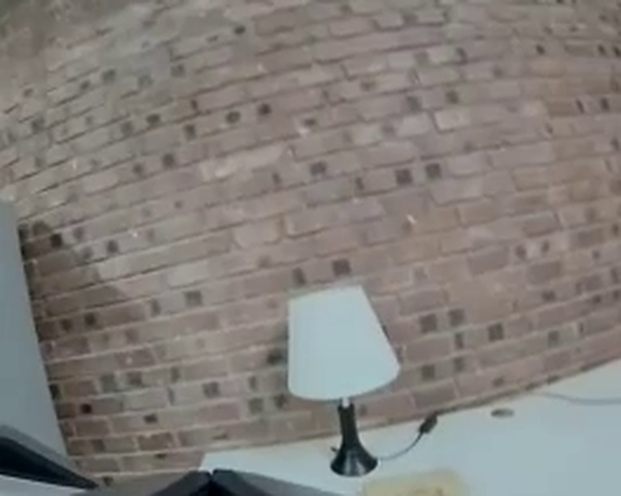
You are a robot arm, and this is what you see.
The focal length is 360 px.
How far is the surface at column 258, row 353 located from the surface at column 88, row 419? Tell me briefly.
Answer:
~51.2 centimeters
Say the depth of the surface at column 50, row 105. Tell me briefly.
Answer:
81.2 centimeters from the camera.
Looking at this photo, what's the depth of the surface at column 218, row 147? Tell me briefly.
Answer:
I'd estimate 84.3 centimeters.
